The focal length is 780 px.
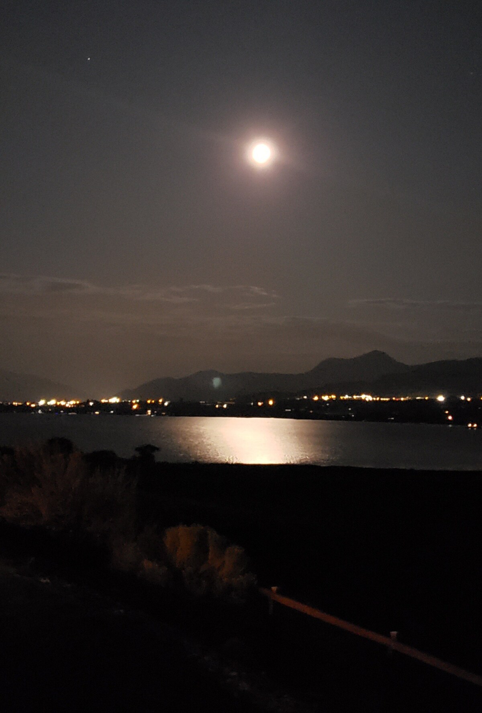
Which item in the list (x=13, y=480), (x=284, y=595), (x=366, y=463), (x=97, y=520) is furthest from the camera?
(x=366, y=463)

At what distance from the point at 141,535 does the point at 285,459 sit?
55.4m

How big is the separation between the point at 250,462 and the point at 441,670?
49.0 metres

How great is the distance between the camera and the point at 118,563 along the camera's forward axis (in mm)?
10516

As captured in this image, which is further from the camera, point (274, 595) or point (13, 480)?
point (13, 480)

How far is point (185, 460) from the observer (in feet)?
194

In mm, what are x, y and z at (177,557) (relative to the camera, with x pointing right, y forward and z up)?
(-847, 10352, -2668)

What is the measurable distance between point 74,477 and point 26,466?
9.31 feet

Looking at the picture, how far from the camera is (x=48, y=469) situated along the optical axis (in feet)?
45.3

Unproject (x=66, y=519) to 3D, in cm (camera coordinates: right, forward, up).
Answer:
(-289, 1288, -270)

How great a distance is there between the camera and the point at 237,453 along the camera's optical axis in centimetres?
7231

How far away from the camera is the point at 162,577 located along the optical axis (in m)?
9.76

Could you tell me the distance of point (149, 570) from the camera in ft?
32.4

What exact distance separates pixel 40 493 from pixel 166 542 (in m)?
3.59

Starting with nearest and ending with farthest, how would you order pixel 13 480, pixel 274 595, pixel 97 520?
1. pixel 274 595
2. pixel 97 520
3. pixel 13 480

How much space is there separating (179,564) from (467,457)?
236 ft

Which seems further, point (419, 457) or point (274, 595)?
point (419, 457)

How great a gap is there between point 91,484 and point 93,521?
1081 millimetres

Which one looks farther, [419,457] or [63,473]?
[419,457]

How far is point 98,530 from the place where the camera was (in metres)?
12.4

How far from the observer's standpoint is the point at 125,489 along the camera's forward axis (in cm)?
1440

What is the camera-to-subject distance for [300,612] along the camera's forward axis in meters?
8.95

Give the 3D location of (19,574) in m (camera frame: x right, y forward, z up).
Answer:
(-2.84, 9.98, -2.79)
